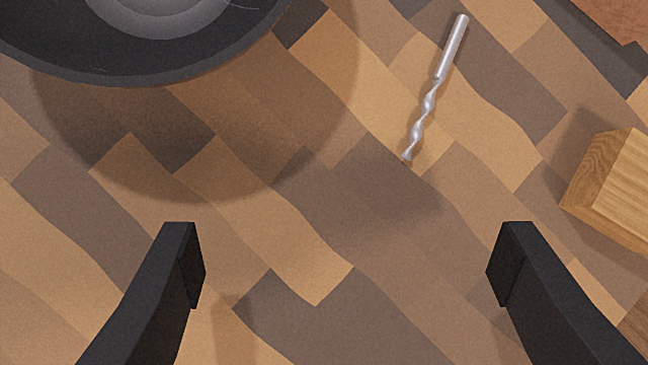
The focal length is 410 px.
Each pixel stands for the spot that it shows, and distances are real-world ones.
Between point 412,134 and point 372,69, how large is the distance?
0.030 m

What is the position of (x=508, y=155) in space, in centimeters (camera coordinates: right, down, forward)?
(7.4, -1.1, 16.4)

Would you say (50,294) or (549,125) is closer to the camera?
(50,294)

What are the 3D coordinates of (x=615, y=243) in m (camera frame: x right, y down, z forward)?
(0.119, 0.025, 0.168)

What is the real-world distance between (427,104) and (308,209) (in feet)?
0.199

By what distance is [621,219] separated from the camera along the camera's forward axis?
0.489ft

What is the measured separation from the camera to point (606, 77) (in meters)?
0.169

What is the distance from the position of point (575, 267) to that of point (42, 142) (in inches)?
8.22

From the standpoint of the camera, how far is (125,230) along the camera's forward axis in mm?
148

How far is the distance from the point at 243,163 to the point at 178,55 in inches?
1.71

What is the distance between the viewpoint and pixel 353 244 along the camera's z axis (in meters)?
0.157

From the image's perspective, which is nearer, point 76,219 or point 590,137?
point 76,219

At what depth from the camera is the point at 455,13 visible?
0.163 meters

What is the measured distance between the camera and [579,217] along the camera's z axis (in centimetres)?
16.5

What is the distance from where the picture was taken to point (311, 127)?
156mm

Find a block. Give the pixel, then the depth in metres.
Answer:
(614, 188), 0.149 metres

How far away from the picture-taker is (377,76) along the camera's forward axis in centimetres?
15.9
